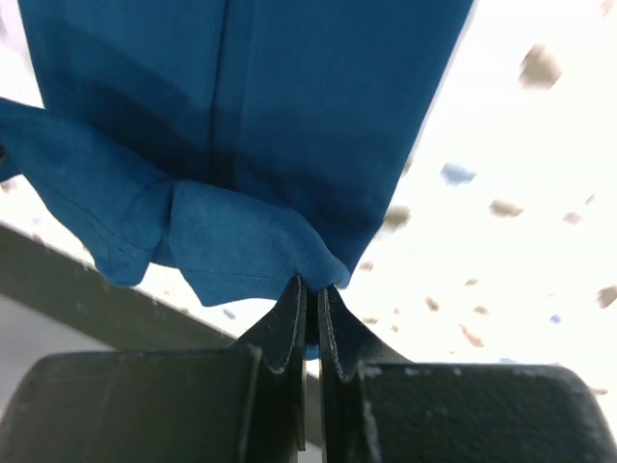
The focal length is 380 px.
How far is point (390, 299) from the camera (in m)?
0.257
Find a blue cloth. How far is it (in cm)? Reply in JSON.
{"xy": [222, 140], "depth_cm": 19.5}
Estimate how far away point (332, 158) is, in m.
0.180
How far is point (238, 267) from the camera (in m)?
0.147
